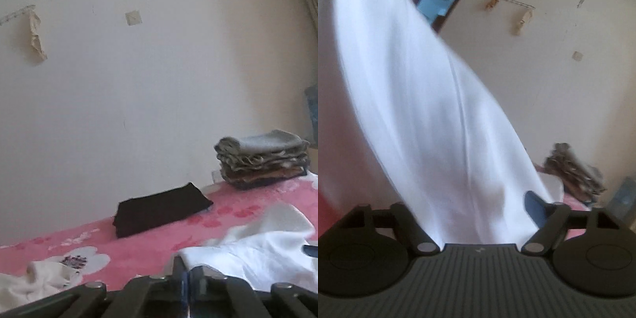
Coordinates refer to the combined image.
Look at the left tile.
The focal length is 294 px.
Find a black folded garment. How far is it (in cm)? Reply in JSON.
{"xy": [161, 209], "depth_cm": 92.2}
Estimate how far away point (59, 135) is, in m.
1.732
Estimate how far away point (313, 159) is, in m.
1.872
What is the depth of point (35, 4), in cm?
146.3
